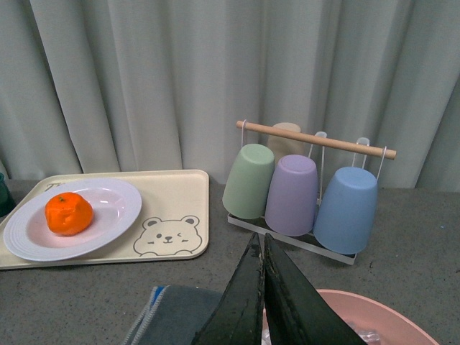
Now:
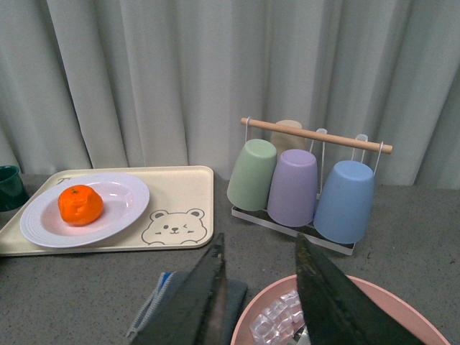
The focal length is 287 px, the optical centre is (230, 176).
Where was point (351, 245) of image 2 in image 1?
[353, 255]
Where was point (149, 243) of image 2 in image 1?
[141, 253]
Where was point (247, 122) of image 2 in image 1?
[243, 125]
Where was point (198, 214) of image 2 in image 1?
[192, 222]
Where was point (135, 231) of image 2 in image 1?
[126, 241]
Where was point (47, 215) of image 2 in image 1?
[34, 226]
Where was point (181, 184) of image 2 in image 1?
[175, 189]
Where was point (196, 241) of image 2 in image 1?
[191, 251]
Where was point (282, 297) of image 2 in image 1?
hidden
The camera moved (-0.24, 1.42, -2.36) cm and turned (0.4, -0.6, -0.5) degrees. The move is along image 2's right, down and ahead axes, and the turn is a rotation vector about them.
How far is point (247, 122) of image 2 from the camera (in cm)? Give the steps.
Match in image 1: (243, 125)
Lens distortion: small
Without the rotation = (243, 125) rotated by (-0.4, 0.6, 0.5) degrees = (246, 127)
Parallax in y = 127 - 122 = 5 px, too small to triangulate
Depth ~ 52.5 cm
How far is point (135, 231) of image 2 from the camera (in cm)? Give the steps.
Match in image 1: (126, 241)
Lens distortion: small
Without the rotation = (126, 241) rotated by (-0.4, 0.6, 0.5) degrees = (129, 242)
Parallax in y = 242 - 231 = 11 px
Pixels from centre = 242 - 176 = 66 px
Depth = (focal length * move down - pixels from centre * move ahead) / parallax = (287 * 1.42 - 66 * (-2.36)) / 11 = (407.54 - (-155.76)) / 11 = 563.3 / 11 = 51.2 cm
